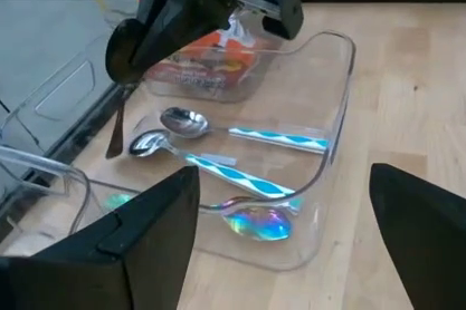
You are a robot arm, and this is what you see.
With the metal spoon @ (184, 122) as the reference, the iridescent spoon @ (259, 222) lies to the right in the picture.
Vertical direction of the metal spoon @ (184, 122) from the iridescent spoon @ (259, 222) in the frame: up
